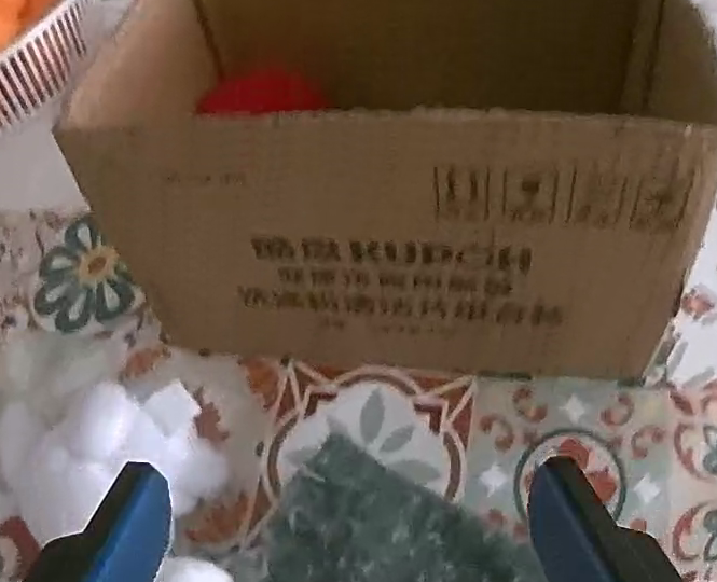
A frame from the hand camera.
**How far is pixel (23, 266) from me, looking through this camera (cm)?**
Looking through the camera, pixel (23, 266) is about 39.9 centimetres away.

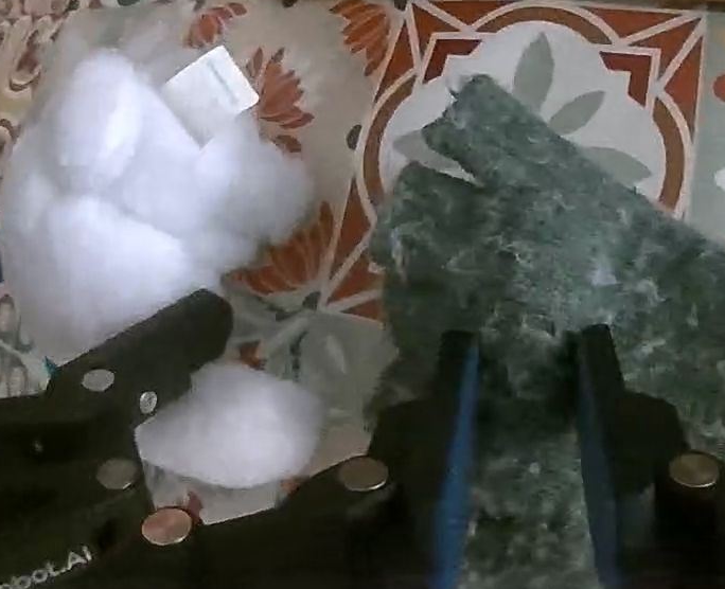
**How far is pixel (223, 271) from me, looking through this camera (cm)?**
Looking through the camera, pixel (223, 271) is about 17.9 centimetres away.

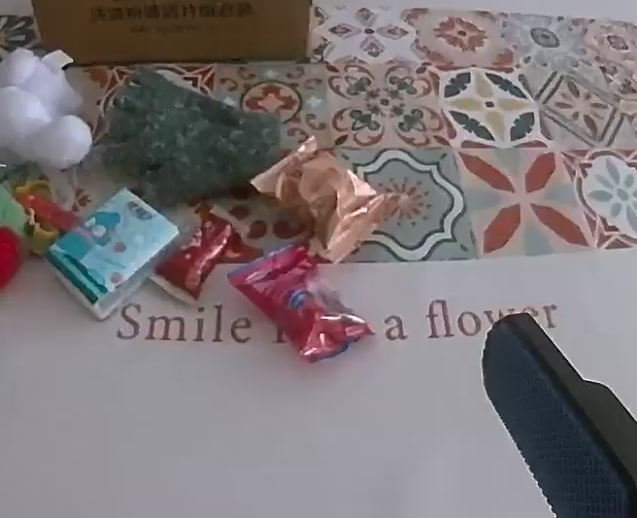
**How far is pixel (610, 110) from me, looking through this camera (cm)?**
Looking through the camera, pixel (610, 110) is about 48.5 centimetres away.

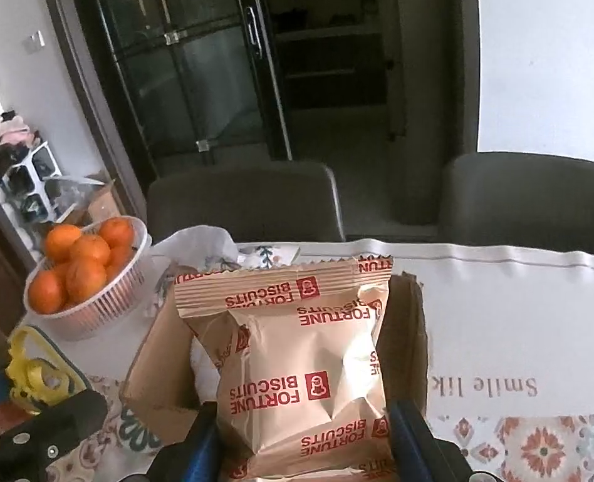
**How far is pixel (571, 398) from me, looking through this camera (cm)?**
Looking through the camera, pixel (571, 398) is about 33.4 centimetres away.

